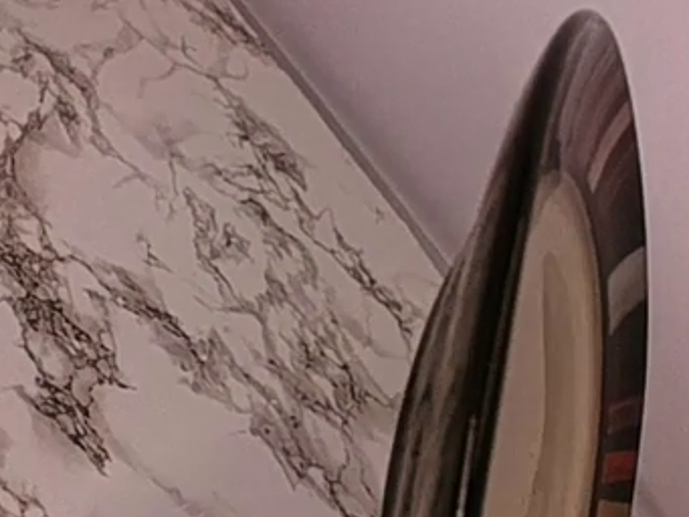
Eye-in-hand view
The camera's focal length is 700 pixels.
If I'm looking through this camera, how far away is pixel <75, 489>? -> Looking through the camera, pixel <75, 489> is about 14.3 inches away.
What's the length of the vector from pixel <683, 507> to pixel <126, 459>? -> The vector from pixel <683, 507> to pixel <126, 459> has a length of 17.4 inches.
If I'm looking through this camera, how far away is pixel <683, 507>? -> The depth of pixel <683, 507> is 20.1 inches.
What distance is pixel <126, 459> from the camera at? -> From the lens, pixel <126, 459> is about 15.2 inches away.
